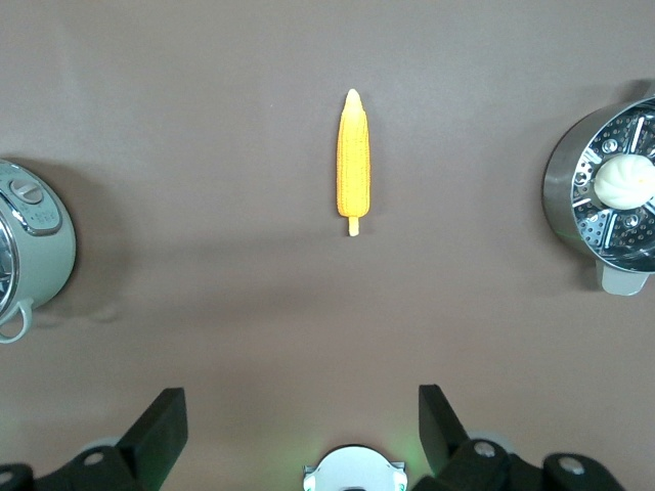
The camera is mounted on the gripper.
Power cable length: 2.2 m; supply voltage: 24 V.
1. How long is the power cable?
The power cable is 2.2 m long.
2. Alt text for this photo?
A robot gripper's view of a plain surface with toy corn in the middle and toy kitchenware at either side.
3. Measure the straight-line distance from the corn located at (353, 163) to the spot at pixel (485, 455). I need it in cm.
49.2 cm
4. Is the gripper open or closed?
It is open.
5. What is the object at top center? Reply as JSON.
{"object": "toy ear of corn"}
